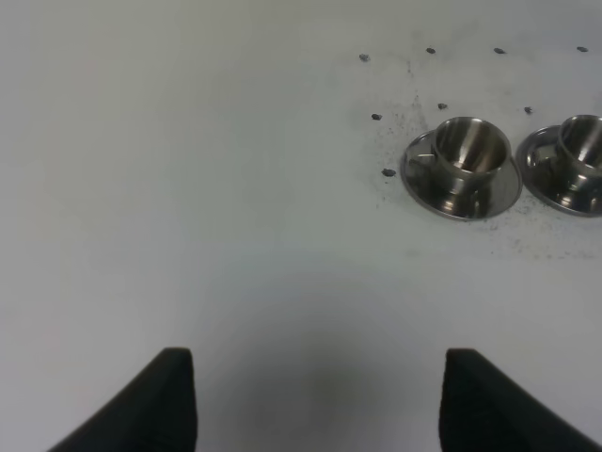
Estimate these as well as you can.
Estimate how much forward motion is left before the fingertips come level with the cup near 471,150. Reply in plain English.
Answer: Looks like 34 cm.
Do we move right or left to line up with the cup near 471,150? Reply in plain English.
Answer: Looks like right.
